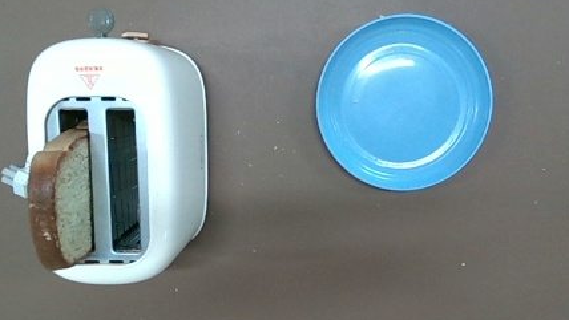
Operator: Would shoving the toaster rightward bring it closer to the middle of the picture?
[A] no
[B] yes
Robot: B
Operator: To make the centring error on the toaster worse, should the camera be rotated right or left?
[A] right
[B] left
Robot: A
